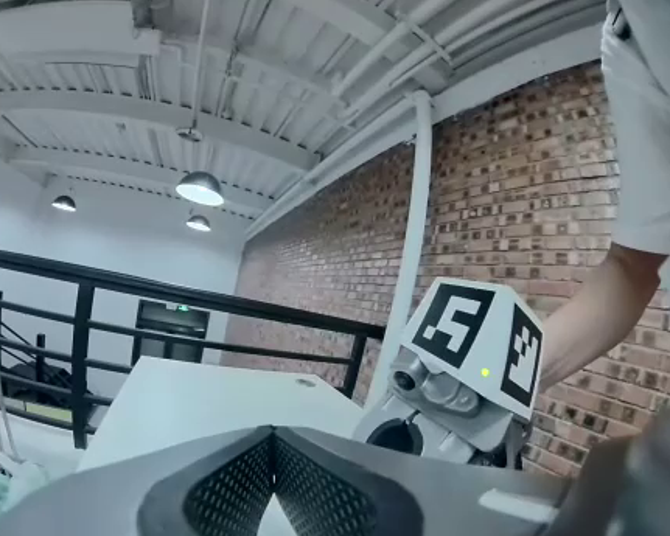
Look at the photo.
### In this picture, how far from the camera is the surface at [348, 280]? A rough figure will do.
Depth: 6 feet.

### whether the surface at [123, 165] is farther from the viewer than the surface at [333, 423]
(yes/no)
yes

### Could you estimate how far the surface at [355, 275] is from the camera? A rough figure will do.
It's about 6 feet away.

### Next: the surface at [126, 451] or the surface at [269, 167], which is closer to the camera?
The closer one is the surface at [126, 451].

### What's the depth to the surface at [64, 250]? A rough figure will do.
Approximately 10 feet.

